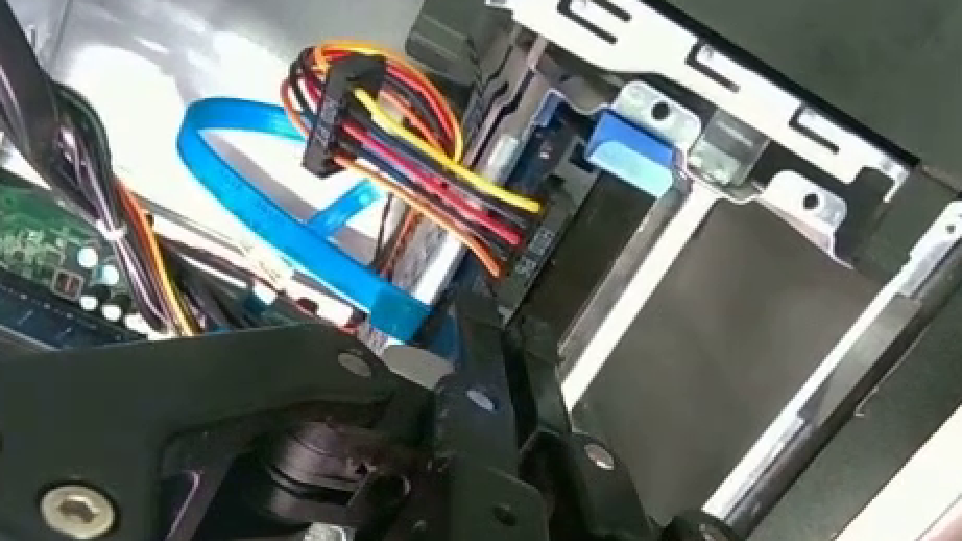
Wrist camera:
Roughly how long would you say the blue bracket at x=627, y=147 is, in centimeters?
1.8 cm
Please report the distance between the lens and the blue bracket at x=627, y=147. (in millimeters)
153 mm
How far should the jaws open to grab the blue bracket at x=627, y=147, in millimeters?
10 mm
